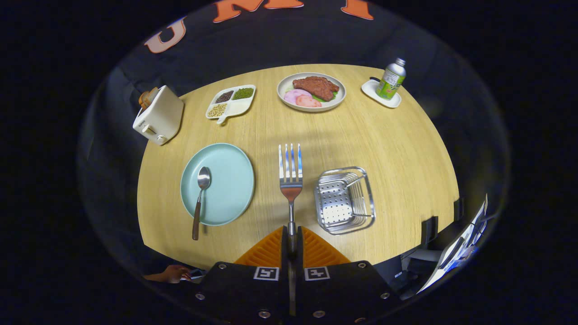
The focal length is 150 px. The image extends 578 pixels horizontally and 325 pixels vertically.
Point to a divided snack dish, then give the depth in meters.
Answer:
(231, 102), 0.403 meters

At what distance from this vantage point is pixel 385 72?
11.36 inches

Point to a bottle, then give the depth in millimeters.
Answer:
[391,79], 288 millimeters

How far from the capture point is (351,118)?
13.98 inches

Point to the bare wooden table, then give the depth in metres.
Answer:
(406,149), 0.307 metres

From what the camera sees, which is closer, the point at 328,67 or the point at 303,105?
the point at 303,105

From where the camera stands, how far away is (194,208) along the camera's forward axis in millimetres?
290

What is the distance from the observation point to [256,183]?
1.030 ft

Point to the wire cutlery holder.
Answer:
(345,199)

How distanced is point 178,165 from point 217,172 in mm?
171

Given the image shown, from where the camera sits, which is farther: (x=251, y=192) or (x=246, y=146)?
(x=246, y=146)

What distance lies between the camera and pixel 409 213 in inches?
9.84

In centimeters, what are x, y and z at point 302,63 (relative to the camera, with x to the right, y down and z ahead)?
(4.8, -56.4, 52.7)

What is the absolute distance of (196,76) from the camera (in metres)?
0.505

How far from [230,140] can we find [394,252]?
1.712 ft

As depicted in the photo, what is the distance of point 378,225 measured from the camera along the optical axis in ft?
0.833

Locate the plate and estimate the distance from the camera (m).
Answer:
(218, 183), 0.316 m

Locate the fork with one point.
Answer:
[290, 174]

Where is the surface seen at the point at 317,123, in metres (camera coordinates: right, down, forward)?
(0.062, -0.131, 0.356)

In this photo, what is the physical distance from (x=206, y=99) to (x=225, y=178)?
0.425 metres

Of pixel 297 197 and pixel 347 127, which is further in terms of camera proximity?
pixel 347 127

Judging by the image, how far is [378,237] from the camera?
0.243 metres

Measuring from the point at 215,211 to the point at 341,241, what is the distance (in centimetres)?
28.2
